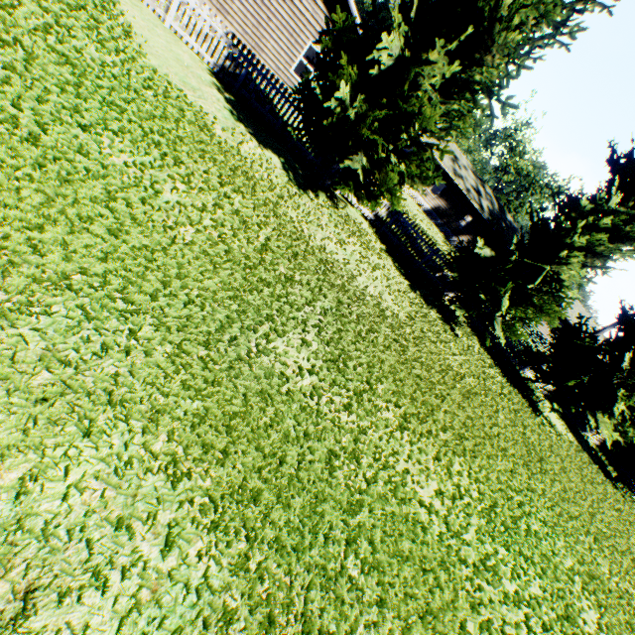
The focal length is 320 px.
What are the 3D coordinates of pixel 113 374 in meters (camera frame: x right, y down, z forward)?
(-1.85, 0.52, 2.88)

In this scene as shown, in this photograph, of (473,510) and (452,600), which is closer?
(452,600)

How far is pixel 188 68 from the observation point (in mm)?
8938

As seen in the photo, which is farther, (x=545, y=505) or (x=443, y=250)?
(x=443, y=250)

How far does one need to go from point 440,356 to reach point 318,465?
6.93 meters

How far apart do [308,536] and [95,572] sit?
1.88 meters

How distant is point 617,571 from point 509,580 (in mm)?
7934

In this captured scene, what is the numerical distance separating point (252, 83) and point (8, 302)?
11.0m

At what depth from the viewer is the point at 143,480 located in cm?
258

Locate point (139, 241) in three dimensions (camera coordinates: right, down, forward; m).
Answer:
(-2.18, -0.93, 3.89)

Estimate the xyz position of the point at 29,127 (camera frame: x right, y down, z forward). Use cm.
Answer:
(-348, -229, 383)

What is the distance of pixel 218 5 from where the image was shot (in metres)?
14.9

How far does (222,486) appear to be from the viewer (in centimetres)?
292

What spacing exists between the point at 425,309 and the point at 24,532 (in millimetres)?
11378

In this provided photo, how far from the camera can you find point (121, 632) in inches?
77.9

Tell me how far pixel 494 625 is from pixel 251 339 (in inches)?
209

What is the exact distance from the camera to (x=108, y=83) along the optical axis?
5484 mm

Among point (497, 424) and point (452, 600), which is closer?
point (452, 600)

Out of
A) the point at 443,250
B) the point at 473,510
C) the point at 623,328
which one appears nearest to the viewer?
the point at 473,510

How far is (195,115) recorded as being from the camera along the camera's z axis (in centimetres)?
736

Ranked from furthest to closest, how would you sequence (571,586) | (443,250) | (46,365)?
(443,250), (571,586), (46,365)

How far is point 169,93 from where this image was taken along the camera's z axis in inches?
277

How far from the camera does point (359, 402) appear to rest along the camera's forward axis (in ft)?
17.3
